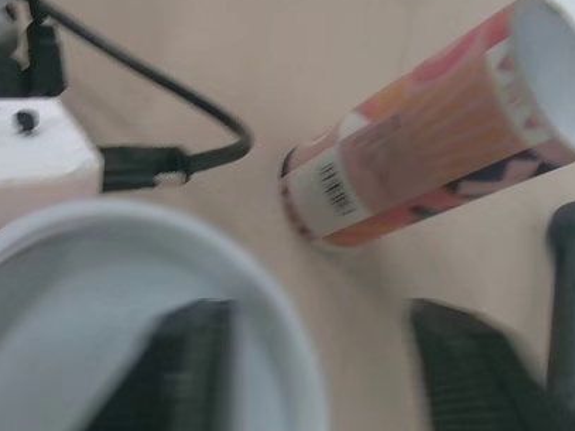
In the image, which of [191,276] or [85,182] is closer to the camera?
[191,276]

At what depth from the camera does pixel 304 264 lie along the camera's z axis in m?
0.318

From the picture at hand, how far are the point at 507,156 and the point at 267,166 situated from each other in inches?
5.42

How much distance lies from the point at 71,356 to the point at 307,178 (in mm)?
219

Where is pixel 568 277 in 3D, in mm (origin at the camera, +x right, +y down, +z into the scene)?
(238, 53, 470)

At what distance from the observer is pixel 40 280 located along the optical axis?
9.3 centimetres

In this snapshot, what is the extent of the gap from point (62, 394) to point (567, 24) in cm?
24.9

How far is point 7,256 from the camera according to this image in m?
0.090

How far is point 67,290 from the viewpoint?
0.312ft

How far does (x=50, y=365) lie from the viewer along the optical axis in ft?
0.292

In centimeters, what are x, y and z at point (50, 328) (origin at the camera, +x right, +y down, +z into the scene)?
(-4.0, 1.9, 9.1)

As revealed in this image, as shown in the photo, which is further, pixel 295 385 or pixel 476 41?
pixel 476 41

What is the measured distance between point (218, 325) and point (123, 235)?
1.35 inches

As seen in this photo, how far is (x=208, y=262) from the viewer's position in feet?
0.353

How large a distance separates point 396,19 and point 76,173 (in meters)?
0.360

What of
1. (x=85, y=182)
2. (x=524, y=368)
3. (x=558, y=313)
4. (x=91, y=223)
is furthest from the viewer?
(x=558, y=313)

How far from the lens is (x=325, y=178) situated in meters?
0.291

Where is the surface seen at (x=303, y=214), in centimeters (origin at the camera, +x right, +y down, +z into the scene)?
(0.9, -0.1, 31.1)

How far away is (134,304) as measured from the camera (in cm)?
9.9

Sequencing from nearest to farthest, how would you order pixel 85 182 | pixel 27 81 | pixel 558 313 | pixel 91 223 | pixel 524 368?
pixel 524 368 → pixel 91 223 → pixel 85 182 → pixel 27 81 → pixel 558 313

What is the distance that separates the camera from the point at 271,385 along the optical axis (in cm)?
11.2

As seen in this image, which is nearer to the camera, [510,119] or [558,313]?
[510,119]

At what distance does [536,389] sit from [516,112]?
0.168 meters
